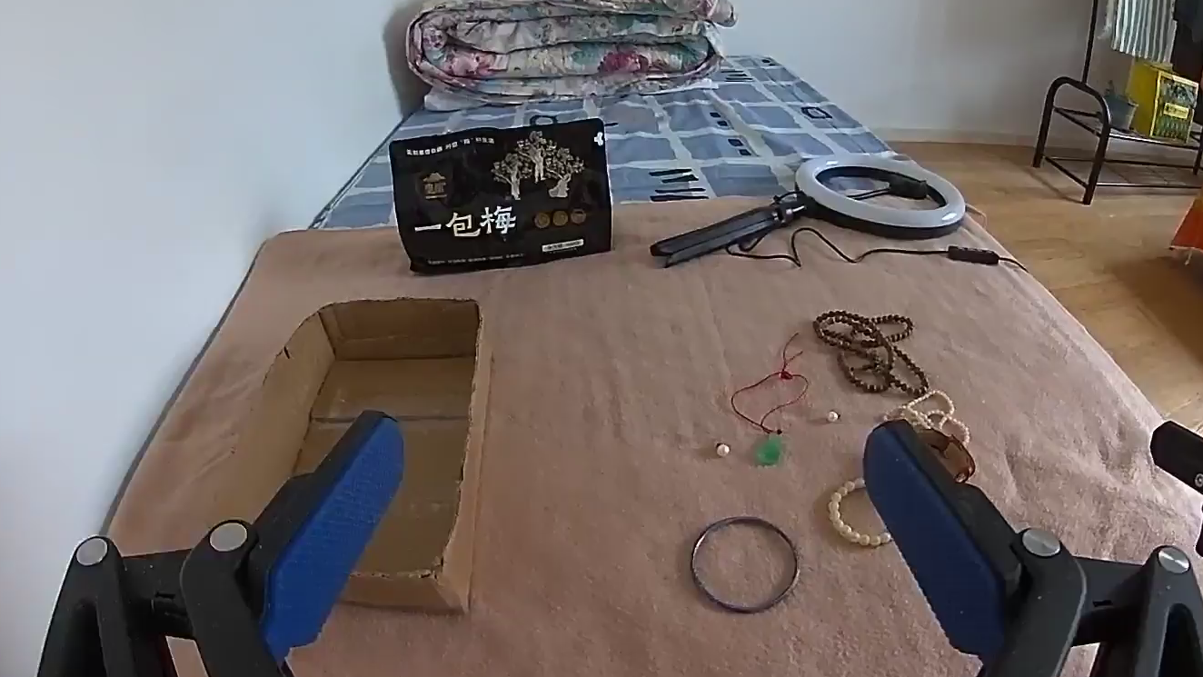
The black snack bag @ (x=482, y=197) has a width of 15.1 centimetres.
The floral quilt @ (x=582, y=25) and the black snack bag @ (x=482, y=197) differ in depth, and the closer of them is the black snack bag.
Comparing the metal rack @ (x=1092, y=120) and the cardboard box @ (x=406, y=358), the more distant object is the metal rack.
